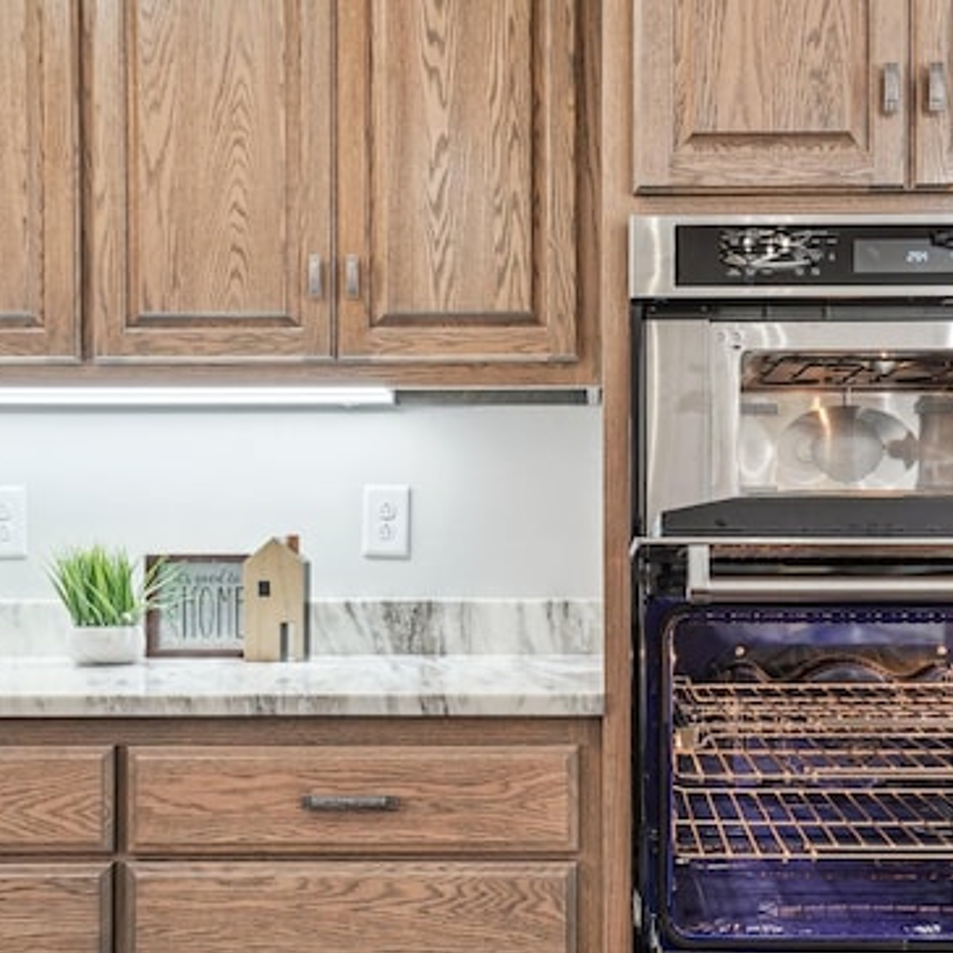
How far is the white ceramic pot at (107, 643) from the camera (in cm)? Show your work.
Endpoints: (70, 645), (145, 644)
Physical size ≈ 12.7 cm
Size in the image = √((145 − 70)² + (645 − 644)²) = 75 px
Focal length ≈ 1170 px
Distance = focal length × physical size ÷ size in the image = 1170 × 12.7 ÷ 75 = 198.1 cm
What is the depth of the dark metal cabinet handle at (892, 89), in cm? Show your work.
Endpoints: (891, 62), (891, 115)
Physical size ≈ 7.2 cm
Size in the image = 115 − 62 = 53 px
Distance = focal length × physical size ÷ size in the image = 1170 × 7.2 ÷ 53 = 158.9 cm
